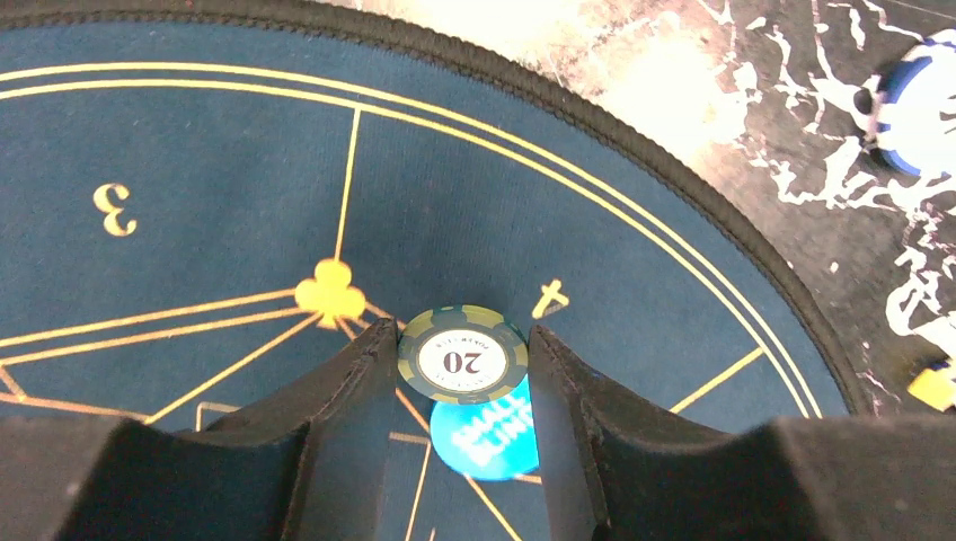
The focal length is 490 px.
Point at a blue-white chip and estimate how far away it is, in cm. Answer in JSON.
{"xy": [918, 100], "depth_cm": 15.0}
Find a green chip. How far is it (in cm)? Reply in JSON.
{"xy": [462, 348], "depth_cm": 14.6}
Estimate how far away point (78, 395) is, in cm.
17.9
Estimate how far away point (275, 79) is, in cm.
14.6
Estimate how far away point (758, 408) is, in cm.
19.2
